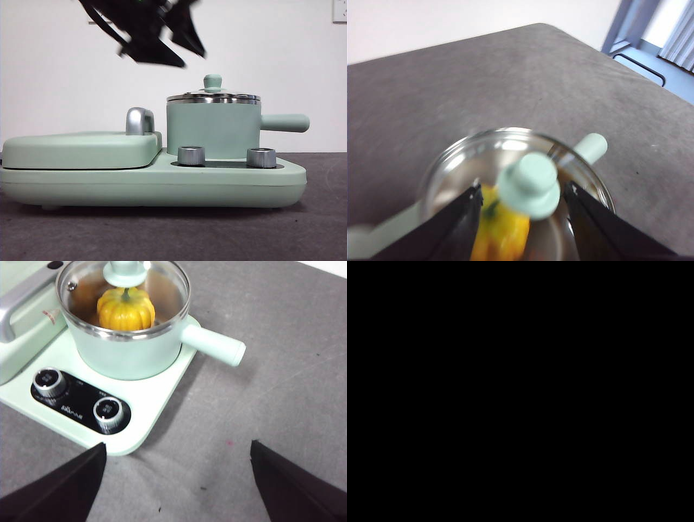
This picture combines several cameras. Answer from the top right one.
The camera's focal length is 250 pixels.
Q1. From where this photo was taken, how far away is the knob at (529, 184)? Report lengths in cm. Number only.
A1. 16.9

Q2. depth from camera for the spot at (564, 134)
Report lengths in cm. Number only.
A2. 48.7

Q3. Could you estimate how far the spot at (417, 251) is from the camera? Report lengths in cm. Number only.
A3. 7.0

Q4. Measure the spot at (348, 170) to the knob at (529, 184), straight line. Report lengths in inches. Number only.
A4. 11.7

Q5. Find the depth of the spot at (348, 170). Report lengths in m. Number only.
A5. 0.337

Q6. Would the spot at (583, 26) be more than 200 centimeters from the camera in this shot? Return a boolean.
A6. false

